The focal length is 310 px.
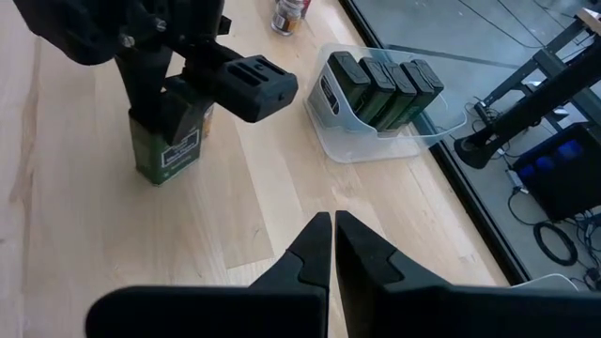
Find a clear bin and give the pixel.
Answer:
(412,127)

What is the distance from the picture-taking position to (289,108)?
16.38 inches

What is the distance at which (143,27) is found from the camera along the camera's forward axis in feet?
0.507

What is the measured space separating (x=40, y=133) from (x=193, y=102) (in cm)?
17.9

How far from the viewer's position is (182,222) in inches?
11.06

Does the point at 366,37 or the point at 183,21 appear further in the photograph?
the point at 366,37

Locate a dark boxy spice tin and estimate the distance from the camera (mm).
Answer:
(173, 148), 265 mm

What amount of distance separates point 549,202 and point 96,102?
104.38 inches

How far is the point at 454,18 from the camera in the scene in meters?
3.431

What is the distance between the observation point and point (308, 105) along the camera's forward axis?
16.70 inches

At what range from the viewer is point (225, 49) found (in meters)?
0.204

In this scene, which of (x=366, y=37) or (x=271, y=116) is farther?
(x=366, y=37)

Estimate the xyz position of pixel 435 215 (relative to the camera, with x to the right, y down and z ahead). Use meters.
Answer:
(0.180, 0.062, 0.412)

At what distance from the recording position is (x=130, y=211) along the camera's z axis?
0.882 feet

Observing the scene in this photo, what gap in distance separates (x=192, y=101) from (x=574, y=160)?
2.572 metres

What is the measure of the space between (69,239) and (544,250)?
2386mm

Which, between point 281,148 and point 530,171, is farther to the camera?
point 530,171

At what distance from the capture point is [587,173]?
1922 mm

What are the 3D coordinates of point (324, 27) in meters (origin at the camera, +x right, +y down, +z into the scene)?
(0.041, -0.266, 0.566)
